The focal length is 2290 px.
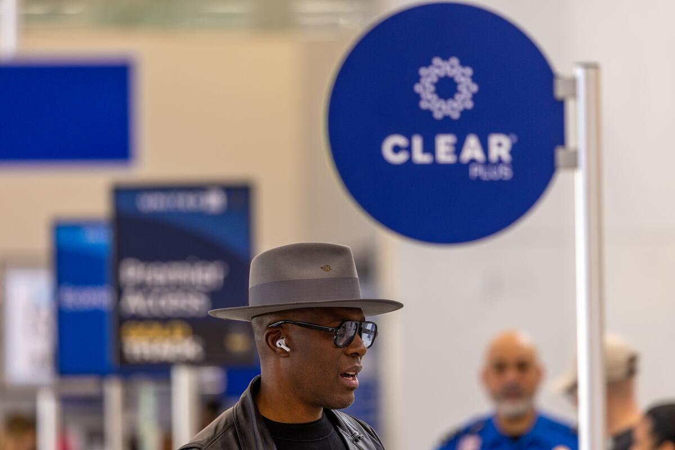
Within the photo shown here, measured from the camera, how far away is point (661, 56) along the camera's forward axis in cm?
1190

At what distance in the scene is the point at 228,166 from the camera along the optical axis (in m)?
26.4

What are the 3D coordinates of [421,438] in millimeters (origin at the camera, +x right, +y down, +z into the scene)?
(522, 1333, 14297)

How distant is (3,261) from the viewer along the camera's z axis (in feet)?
70.3

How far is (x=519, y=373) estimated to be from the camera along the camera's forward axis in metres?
8.92

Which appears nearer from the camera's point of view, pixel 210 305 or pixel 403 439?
pixel 210 305

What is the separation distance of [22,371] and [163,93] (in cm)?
763

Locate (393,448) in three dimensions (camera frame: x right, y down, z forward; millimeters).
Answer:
(386, 1537, 15781)

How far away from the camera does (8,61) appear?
10828 mm

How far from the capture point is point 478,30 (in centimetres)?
448

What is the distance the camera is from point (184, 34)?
2655cm

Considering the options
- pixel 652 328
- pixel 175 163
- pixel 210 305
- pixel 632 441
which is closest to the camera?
pixel 632 441

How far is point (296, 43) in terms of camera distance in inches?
1055

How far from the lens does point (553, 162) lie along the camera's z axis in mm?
4414

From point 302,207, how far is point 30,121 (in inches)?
633

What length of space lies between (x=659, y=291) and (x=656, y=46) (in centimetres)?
139

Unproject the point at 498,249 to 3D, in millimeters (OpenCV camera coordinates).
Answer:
(1002, 153, 14281)

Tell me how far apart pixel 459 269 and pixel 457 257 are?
72mm

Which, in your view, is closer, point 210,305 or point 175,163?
point 210,305

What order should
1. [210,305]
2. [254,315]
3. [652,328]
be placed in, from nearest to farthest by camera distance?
[254,315] < [210,305] < [652,328]

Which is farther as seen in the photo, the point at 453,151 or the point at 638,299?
the point at 638,299

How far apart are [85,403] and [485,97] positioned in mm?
14922

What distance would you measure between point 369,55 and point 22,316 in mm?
15626
